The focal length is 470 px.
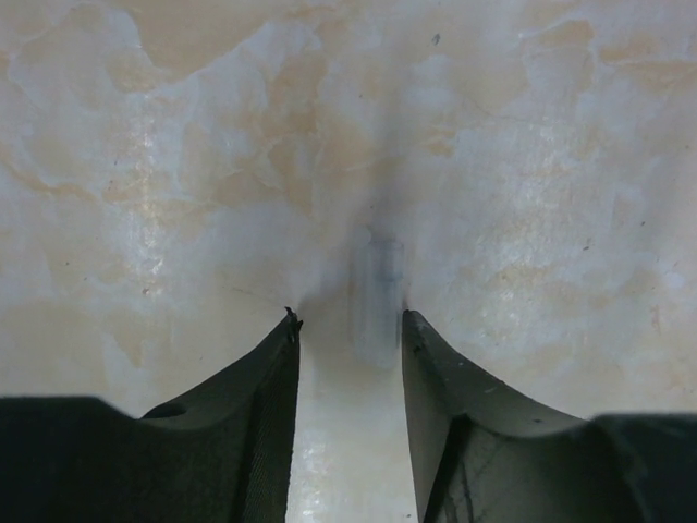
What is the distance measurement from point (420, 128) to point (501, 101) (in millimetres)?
24

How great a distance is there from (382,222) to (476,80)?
48mm

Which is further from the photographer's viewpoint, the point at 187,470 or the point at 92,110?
the point at 92,110

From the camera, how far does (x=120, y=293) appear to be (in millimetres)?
151

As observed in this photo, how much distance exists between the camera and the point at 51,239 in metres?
0.145

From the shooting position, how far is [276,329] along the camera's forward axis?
0.399ft

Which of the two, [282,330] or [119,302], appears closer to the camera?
[282,330]

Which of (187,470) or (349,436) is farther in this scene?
(349,436)

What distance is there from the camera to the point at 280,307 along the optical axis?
15.2 cm

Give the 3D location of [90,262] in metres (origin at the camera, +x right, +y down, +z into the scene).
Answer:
(-0.081, 0.000, 0.148)

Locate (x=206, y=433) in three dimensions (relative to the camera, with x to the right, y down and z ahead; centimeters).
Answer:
(-1.9, 2.3, 6.3)

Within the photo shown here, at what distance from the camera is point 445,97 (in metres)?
0.132

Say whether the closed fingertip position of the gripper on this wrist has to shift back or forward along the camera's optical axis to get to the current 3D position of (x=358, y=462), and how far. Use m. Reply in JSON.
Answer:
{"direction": "forward", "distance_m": 0.022}

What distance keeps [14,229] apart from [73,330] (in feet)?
0.119

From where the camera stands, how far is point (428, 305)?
15.2 cm

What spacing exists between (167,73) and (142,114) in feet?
0.045

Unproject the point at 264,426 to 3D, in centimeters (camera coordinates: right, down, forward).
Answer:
(-1.5, 2.9, 8.4)

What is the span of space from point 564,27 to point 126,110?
0.406ft

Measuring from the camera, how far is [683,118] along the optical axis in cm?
13.4

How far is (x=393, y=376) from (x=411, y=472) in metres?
0.041

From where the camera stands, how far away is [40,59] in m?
0.129

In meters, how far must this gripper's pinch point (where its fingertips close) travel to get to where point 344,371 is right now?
0.021

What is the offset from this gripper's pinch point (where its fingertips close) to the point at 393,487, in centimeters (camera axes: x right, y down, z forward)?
(1.5, 6.5, 2.6)

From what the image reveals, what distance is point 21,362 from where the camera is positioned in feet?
0.521

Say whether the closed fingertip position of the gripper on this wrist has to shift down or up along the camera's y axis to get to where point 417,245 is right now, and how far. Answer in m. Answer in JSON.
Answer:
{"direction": "up", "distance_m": 0.024}

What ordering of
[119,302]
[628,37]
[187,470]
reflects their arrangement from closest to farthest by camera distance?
[187,470], [628,37], [119,302]

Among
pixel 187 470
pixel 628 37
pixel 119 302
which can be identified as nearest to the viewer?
pixel 187 470
